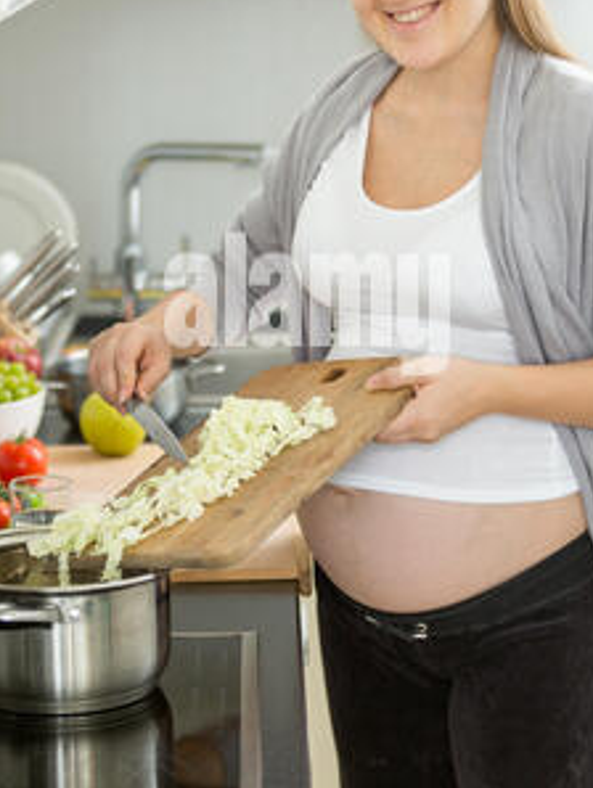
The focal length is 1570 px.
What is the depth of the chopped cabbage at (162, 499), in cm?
143.5
